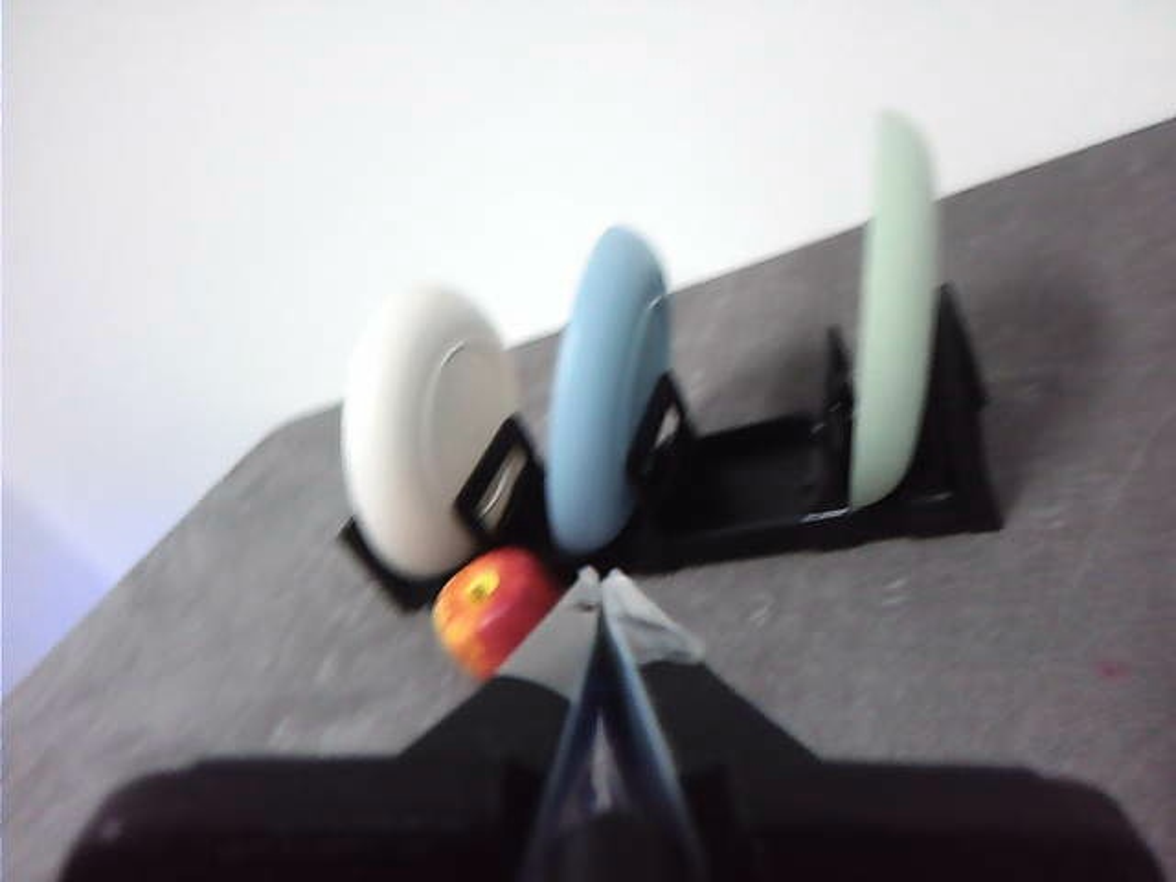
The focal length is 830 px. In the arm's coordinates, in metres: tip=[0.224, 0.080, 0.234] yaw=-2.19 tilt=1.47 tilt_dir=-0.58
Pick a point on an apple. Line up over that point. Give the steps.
Apple: at (500, 596)
Going straight down, the gripper lands: below the image
Gap right in the image ≈ -0.125 m
Gap up in the image ≈ 0.246 m
Image right, in the arm's axes = (cos(yaw), sin(yaw)) = (cos(-2.19), sin(-2.19)) = (-0.580, -0.814)
Image up, in the arm's axes = (-sin(yaw), cos(yaw)) = (0.814, -0.580)
Move = gap right × image right + gap up × image up = -0.125 × (-0.580, -0.814) + 0.246 × (0.814, -0.580) = (0.273, -0.041) m
Goal = tip + move = (0.224, 0.080) + (0.273, -0.041) = (0.497, 0.039) m
Distance to move = √(0.273² + (-0.041)²) = 0.276 m
Already lined up (within 0.02 m)? 0.276 ≥ 0.02, so no
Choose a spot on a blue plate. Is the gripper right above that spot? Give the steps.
Blue plate: at (614, 348)
Going straight down, the gripper lands: below the image
Gap right in the image ≈ -0.018 m
Gap up in the image ≈ 0.276 m
Image right, in the arm's axes = (cos(yaw), sin(yaw)) = (cos(-2.19), sin(-2.19)) = (-0.580, -0.814)
Image up, in the arm's axes = (-sin(yaw), cos(yaw)) = (0.814, -0.580)
Move = gap right × image right + gap up × image up = -0.018 × (-0.580, -0.814) + 0.276 × (0.814, -0.580) = (0.235, -0.145) m
Goal = tip + move = (0.224, 0.080) + (0.235, -0.145) = (0.459, -0.065) m
Distance to move = √(0.235² + (-0.145)²) = 0.276 m
Lined up (within 0.02 m)? 0.276 ≥ 0.02, so no
